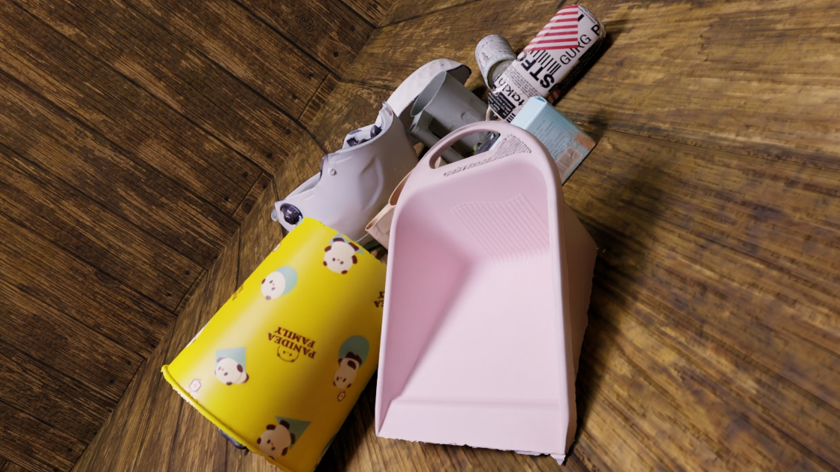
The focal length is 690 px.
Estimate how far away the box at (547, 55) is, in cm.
87.6
